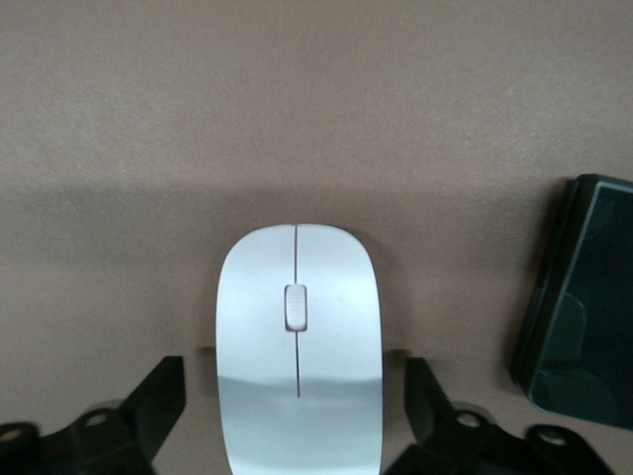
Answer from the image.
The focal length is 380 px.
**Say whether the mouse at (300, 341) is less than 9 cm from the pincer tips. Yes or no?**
Yes

